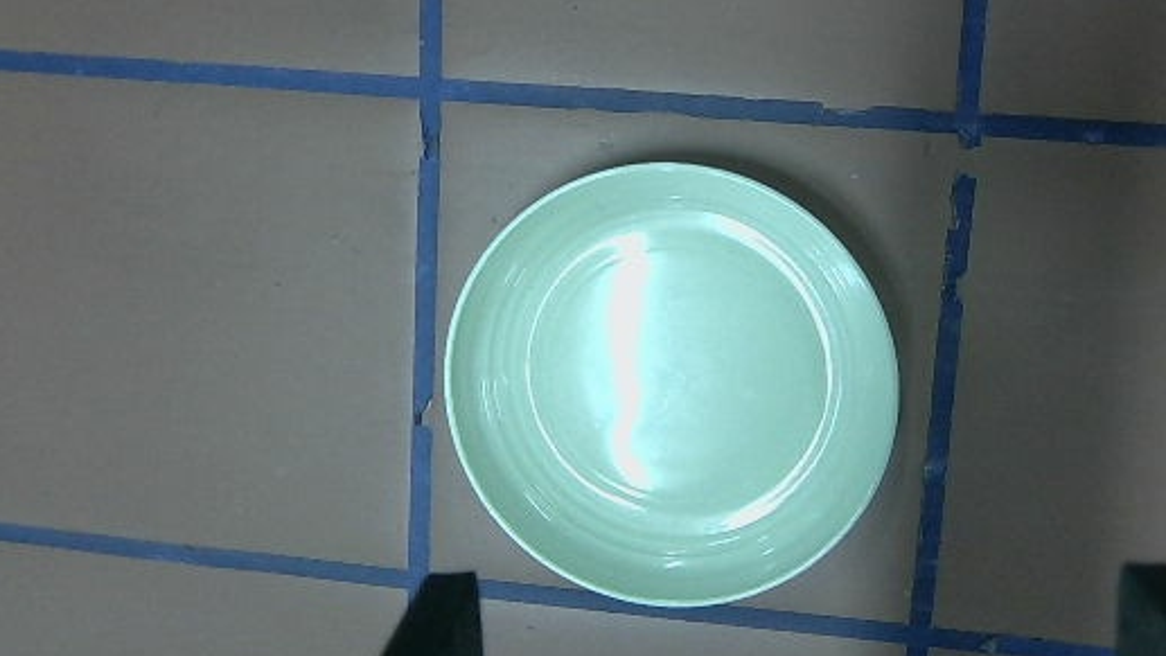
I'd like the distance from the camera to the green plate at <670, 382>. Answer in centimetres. 48.3 centimetres.
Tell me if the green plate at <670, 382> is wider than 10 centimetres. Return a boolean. True
